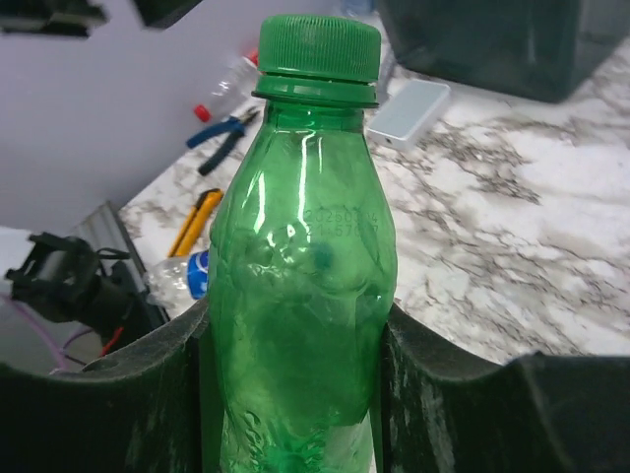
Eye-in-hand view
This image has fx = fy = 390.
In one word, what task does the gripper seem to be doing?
Grasping
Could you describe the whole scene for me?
A green plastic bottle is held upright close to the camera, between dark gripper fingers. Behind it is a white surface with grey-brown marbling, with a dark box, a pale rectangular object, tools with blue and orange handles, and clear bottles lying on their sides. Some dark equipment and cables are blurred at the left.
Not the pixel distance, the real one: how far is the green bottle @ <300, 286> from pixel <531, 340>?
roughly 29 cm
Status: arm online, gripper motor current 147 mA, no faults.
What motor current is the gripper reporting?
147 mA
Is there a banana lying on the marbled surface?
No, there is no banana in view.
